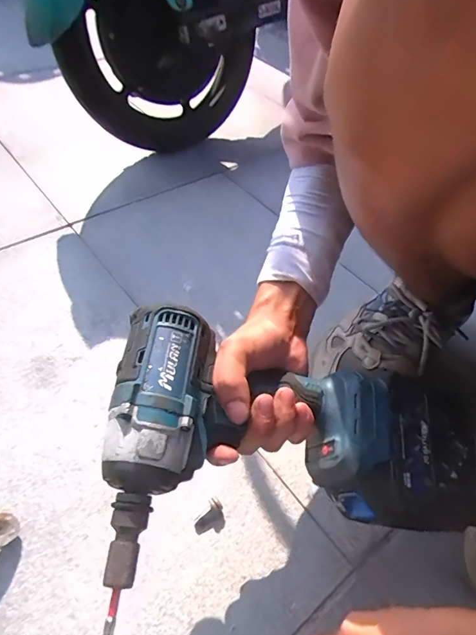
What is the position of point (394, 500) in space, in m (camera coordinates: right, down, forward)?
(0.111, 0.130, 0.298)

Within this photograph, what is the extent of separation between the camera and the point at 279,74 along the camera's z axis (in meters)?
1.185

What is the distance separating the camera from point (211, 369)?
1.013 ft

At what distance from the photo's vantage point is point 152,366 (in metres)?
0.282

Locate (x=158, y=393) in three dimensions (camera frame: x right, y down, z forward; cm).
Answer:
(-5.1, 4.9, 27.2)

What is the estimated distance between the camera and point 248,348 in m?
0.307

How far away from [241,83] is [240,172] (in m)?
0.190

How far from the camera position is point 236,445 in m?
0.304

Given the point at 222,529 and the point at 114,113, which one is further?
the point at 114,113

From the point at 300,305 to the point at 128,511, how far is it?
0.686 feet

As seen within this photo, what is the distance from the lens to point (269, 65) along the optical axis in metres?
1.154

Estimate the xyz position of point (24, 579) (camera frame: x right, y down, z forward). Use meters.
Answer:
(-0.184, 0.225, 0.362)

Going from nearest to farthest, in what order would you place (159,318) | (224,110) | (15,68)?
(159,318)
(224,110)
(15,68)

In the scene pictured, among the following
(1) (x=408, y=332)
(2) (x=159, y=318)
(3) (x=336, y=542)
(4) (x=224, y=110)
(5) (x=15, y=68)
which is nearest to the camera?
(2) (x=159, y=318)

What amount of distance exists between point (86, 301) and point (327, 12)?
44.8 centimetres

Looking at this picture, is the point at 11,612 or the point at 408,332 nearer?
the point at 11,612

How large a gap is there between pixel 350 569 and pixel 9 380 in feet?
1.351

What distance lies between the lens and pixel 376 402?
325 mm

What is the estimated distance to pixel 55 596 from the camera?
0.355 meters

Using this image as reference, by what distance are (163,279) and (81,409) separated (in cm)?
28.6

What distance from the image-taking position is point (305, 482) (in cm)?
43.4

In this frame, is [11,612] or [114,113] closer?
[11,612]

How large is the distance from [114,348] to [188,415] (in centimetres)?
27.8
